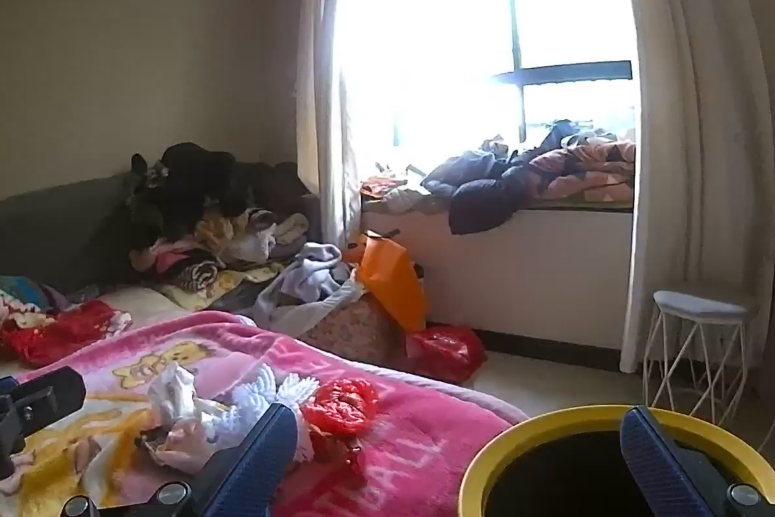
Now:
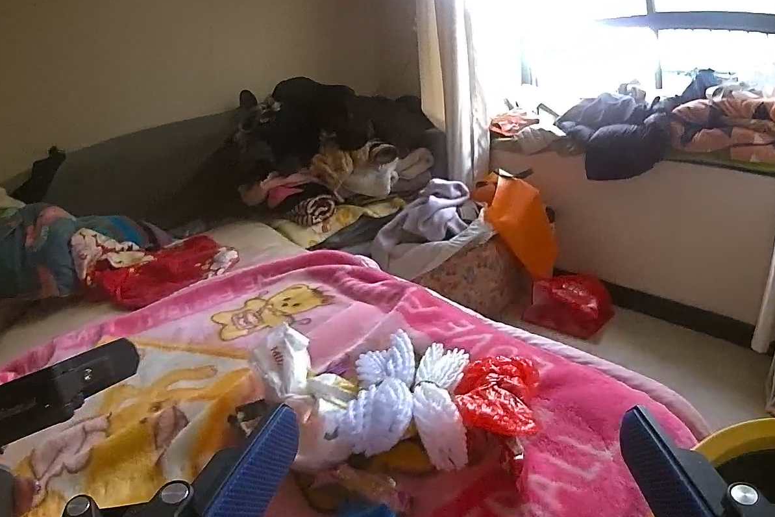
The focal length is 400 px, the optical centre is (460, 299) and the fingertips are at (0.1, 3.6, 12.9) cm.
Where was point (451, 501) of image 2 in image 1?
[310, 489]
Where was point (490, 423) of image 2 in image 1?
[329, 424]
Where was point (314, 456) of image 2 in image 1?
[200, 455]
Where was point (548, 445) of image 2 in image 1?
[387, 446]
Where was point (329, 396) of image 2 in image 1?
[209, 411]
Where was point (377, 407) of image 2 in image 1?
[244, 414]
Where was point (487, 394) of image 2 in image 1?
[329, 405]
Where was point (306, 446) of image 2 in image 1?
[192, 450]
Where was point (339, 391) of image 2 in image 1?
[217, 408]
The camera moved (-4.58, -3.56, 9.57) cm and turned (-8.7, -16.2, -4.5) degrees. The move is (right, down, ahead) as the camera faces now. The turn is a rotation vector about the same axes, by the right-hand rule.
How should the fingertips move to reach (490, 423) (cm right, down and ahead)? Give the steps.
Same point in image 1: (329, 424)
Lens distortion: small
With the camera's turn undone = (329, 424) rotated by (8.7, 16.2, 4.5) degrees = (443, 350)
Shift in y = 350 − 423 = -73 px
Pixels from centre = 350 − 299 = 51 px
Depth = (focal length × move down − pixels from centre × move ahead) ÷ shift = (400 × (-3.56) − 51 × 9.57) ÷ (-73) = (-1424 − 488.07) ÷ (-73) = -1912.07 ÷ (-73) = 26.2 cm
Right of the camera ≈ 2.0 cm
Down from the camera ≈ 8.4 cm
From the fingertips = (right, down, depth) − fingertips = (2.0, 8.4, 26.2) − (0.1, 3.6, 12.9) = (1.9, 4.8, 13.3) cm
If I closed now, would that point be between the fingertips? no
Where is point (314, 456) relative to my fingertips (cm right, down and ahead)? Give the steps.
Same point in image 1: (200, 455)
Lens distortion: too large to triangulate
Depth by eye ≈ 25.8 cm
Right of the camera ≈ -10.5 cm
Down from the camera ≈ 11.3 cm
From the fingertips = (right, down, depth) − fingertips = (-10.5, 11.3, 25.8) − (0.1, 3.6, 12.9) = (-10.6, 7.7, 12.9) cm
If I closed now, would that point be between the fingertips? no
